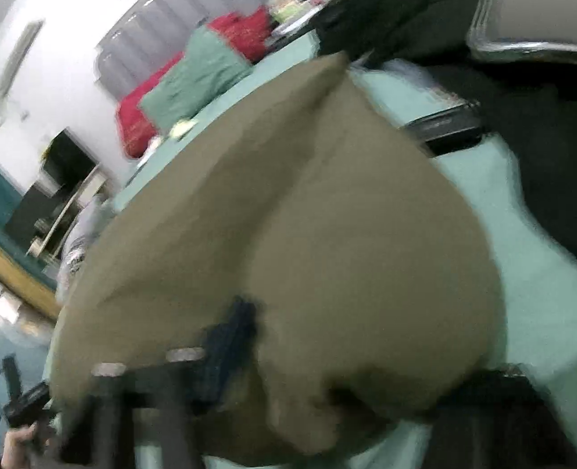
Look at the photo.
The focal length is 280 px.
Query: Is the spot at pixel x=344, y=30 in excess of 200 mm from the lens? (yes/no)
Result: yes
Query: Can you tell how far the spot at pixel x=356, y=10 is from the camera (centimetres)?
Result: Estimated at 30.3 cm.
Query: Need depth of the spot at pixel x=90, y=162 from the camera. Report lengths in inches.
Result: Roughly 69.6 in from the viewpoint.
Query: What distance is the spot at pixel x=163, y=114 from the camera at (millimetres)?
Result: It's about 1267 mm away.
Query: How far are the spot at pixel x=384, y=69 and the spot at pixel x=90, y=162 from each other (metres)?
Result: My estimate is 2.322 m.
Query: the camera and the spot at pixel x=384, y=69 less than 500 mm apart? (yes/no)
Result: yes
